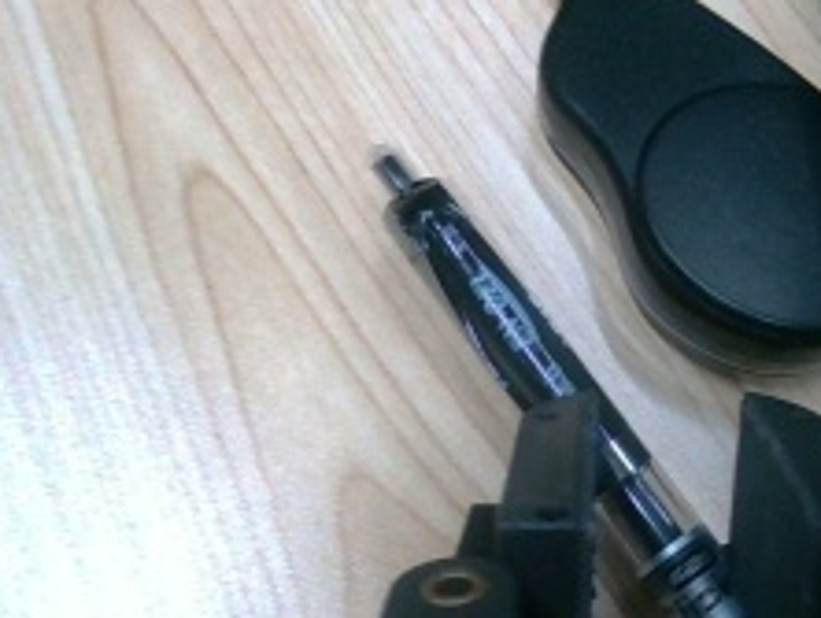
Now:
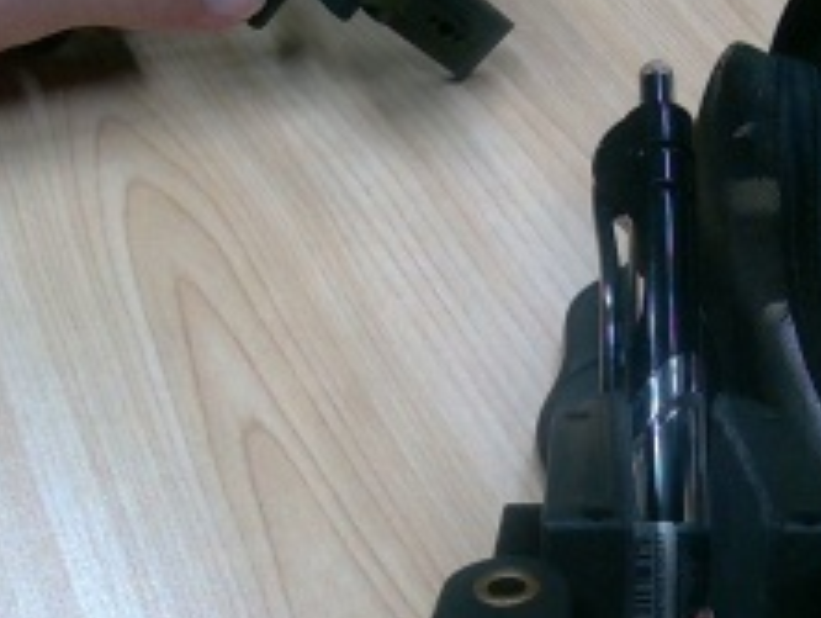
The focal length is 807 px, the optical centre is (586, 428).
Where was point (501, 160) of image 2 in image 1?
out of view
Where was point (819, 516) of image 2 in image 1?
on the gripper
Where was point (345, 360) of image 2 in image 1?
[337, 89]
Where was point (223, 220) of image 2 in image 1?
out of view
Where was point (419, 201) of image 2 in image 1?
out of view
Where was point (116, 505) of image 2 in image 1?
out of view
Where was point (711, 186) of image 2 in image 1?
moved
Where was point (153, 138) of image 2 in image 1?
out of view
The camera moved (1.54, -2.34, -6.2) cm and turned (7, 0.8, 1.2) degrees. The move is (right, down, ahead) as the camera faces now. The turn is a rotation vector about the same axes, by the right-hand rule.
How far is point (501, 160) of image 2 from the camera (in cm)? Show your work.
Same point in image 1: out of view, so can't triangulate
Estimated depth ≈ 25.0 cm
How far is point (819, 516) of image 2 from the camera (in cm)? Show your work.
Same point in image 1: it moves with the camera, so can't triangulate
Estimated depth ≈ 7.7 cm
